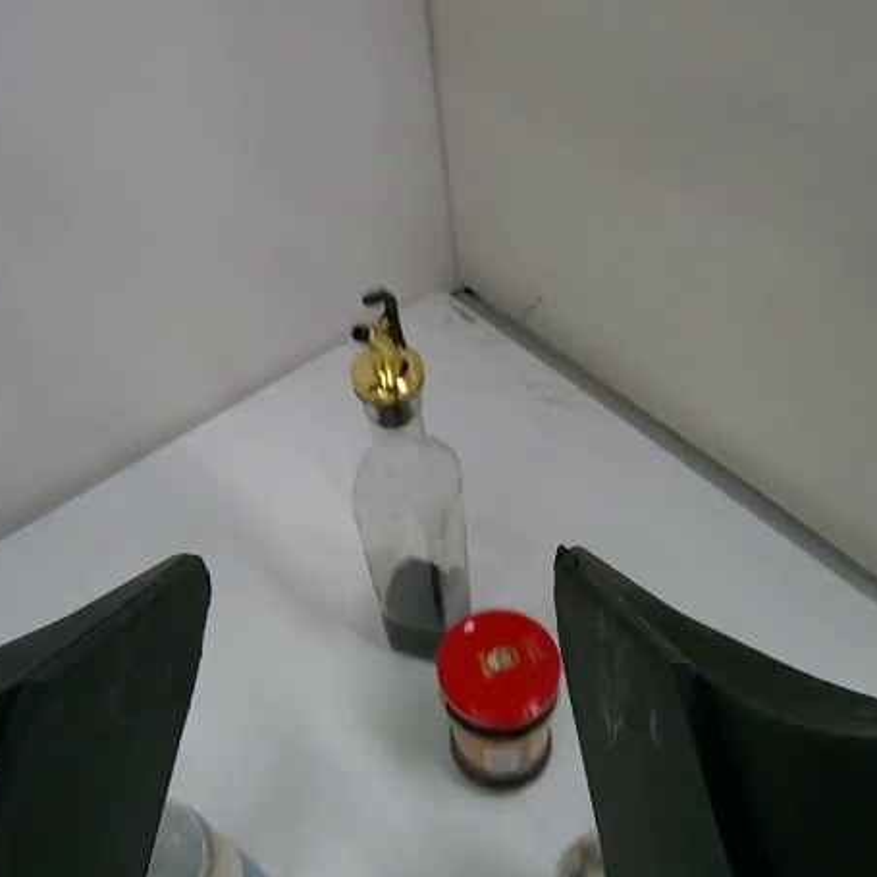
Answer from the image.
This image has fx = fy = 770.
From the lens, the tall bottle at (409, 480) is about 40.5 cm away.
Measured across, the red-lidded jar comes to 5.7 cm.
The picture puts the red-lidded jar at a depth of 40.1 cm.
